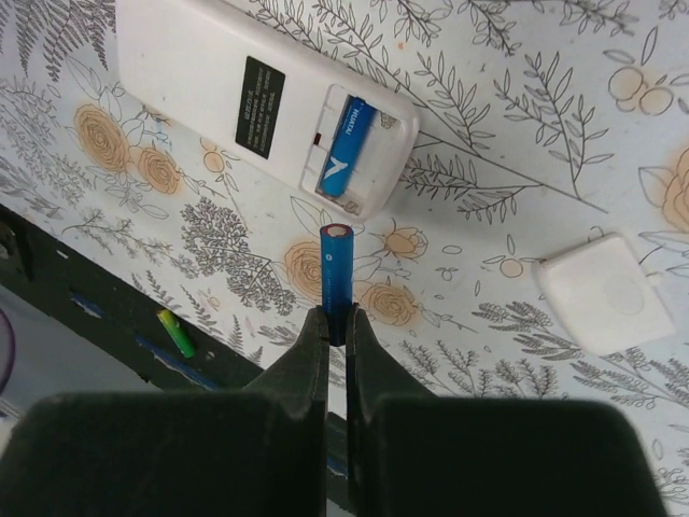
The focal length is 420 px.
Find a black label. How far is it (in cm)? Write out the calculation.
Position in the image: (264, 81)
Endpoints: (253, 151), (266, 65)
Span in pixels = sqrt((266 - 253)^2 + (151 - 65)^2) = 87 px
True span: about 3.5 cm
Depth = focal length * true span / span in pixels = 420 * 3.5 / 87 = 16.9 cm
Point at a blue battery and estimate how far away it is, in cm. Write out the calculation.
Position in the image: (357, 119)
Endpoints: (334, 143), (359, 152)
Span in pixels = sqrt((359 - 334)^2 + (152 - 143)^2) = 27 px
True span: about 1.0 cm
Depth = focal length * true span / span in pixels = 420 * 1.0 / 27 = 15.6 cm
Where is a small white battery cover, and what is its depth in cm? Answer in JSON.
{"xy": [599, 291], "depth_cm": 16.0}
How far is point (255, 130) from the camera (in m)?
0.171
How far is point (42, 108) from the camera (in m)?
0.247
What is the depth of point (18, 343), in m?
0.497
